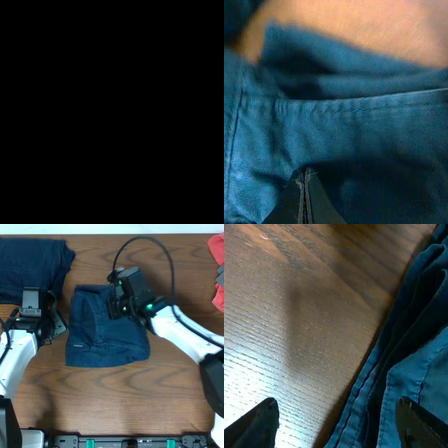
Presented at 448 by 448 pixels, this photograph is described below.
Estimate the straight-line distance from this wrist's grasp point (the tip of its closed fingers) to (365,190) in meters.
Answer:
0.09

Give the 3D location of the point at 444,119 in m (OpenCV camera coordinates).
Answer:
(0.085, 0.006, 0.177)

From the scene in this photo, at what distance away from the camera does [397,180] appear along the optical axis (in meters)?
0.17

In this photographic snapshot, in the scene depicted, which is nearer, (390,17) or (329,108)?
(329,108)

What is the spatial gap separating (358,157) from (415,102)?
0.07 meters

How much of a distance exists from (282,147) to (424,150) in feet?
0.39

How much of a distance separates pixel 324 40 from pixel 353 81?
5.4cm

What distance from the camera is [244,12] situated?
0.700 feet

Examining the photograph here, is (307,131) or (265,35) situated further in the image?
(265,35)

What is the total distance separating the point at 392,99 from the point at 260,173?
13.3 cm

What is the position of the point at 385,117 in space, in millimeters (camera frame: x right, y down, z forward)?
(41, 5, 181)

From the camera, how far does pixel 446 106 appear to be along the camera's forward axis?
17.9 centimetres

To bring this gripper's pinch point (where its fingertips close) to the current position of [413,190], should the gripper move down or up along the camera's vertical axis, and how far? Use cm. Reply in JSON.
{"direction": "down", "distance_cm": 2.6}

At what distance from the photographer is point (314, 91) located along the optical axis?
0.19 meters

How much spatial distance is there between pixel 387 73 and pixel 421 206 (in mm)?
112

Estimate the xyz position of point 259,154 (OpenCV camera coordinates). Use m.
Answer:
(-0.070, 0.039, 0.175)

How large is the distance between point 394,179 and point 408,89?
3.02 inches

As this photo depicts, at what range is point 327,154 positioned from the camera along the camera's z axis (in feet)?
0.58

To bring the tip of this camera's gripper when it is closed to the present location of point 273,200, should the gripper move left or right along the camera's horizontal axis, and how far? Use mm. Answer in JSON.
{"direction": "left", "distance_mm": 38}

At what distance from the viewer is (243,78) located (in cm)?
18.5

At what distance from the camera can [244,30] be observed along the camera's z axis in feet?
0.75

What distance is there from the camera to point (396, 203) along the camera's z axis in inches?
6.58

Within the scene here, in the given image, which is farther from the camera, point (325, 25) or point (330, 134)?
point (325, 25)

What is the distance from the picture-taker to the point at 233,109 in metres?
0.18

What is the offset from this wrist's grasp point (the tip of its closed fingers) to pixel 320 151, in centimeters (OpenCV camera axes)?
(0.2, 0.0, 8.5)
